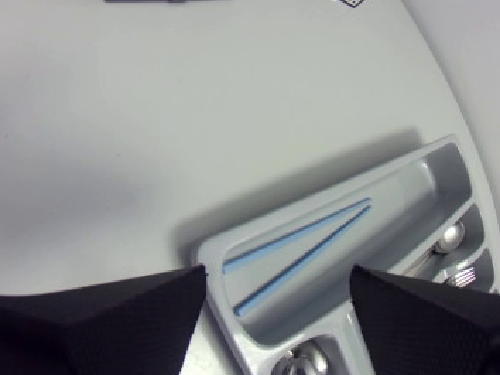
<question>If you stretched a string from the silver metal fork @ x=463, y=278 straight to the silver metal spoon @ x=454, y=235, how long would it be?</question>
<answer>6.5 cm</answer>
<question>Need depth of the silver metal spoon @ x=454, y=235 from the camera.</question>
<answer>37.3 cm</answer>
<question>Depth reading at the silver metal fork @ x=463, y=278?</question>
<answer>37.6 cm</answer>
